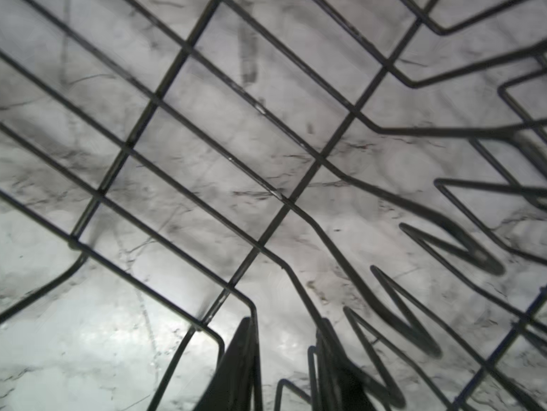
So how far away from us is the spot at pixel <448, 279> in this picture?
14.9 centimeters.
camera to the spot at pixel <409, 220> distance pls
14.3 centimeters.
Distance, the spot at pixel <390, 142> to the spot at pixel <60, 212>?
19.4 centimeters.
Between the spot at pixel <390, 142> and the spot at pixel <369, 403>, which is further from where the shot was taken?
The spot at pixel <390, 142>.
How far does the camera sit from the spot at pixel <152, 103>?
13.2 centimeters.
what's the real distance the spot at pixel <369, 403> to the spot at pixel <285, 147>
11.0 centimeters.
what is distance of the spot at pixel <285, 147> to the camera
13.6 centimeters.
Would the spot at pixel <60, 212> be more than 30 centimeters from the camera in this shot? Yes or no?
No.
